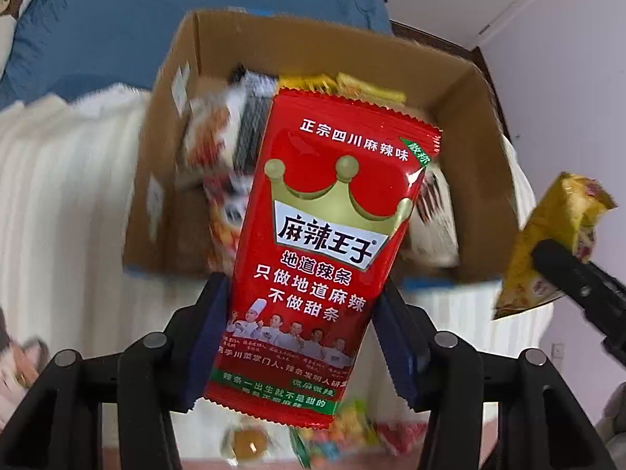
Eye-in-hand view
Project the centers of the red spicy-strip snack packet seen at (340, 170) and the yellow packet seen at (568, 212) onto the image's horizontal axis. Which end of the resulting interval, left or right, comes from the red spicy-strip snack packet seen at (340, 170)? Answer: Left.
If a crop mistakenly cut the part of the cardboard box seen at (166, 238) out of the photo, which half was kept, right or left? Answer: Right.
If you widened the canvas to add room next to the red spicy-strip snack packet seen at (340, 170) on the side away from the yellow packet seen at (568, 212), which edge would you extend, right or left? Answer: Left.
